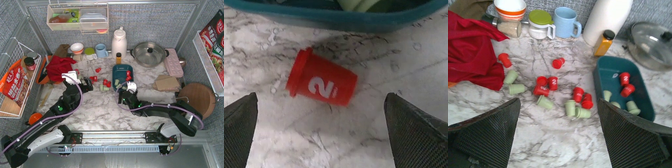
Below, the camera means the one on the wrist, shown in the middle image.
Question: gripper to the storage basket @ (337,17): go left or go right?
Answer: Right.

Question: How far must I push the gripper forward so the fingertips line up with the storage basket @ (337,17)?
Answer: 2 cm.

